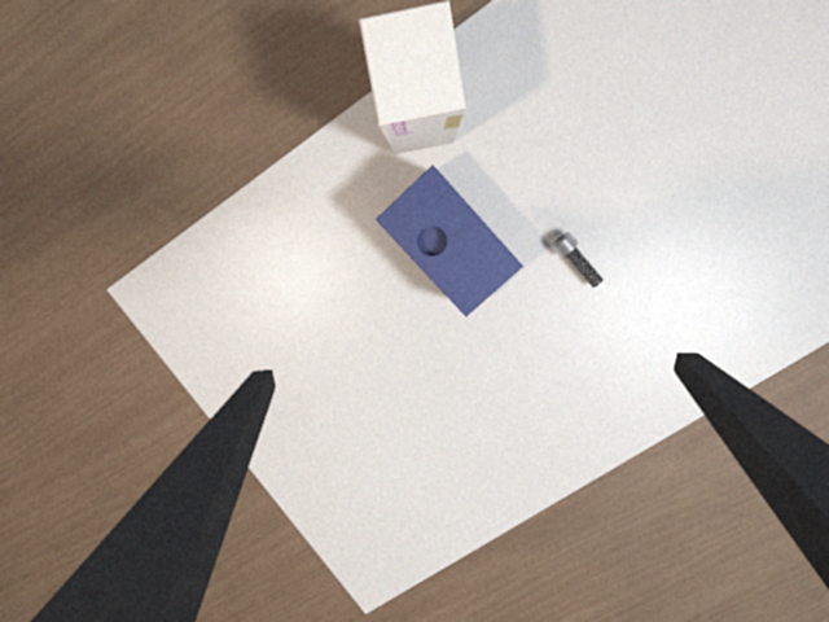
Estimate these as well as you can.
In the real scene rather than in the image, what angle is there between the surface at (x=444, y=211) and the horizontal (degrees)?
about 0 deg
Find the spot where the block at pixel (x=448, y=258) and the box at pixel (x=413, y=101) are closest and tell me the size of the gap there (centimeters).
about 1.2 cm
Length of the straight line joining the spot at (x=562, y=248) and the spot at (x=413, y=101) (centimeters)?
about 12.6 cm
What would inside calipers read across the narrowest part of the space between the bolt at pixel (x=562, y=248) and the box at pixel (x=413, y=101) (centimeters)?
about 7.5 cm
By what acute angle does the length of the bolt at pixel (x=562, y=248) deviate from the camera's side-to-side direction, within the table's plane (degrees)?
about 48 deg
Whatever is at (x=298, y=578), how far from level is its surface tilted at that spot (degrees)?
about 0 deg
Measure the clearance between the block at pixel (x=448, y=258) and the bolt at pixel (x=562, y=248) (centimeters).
about 2.2 cm
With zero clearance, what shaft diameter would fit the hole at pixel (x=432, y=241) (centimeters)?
about 1.4 cm
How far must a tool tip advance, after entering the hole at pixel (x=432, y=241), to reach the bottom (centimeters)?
about 0.7 cm
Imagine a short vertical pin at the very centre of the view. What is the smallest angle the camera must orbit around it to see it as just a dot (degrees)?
about 11 deg
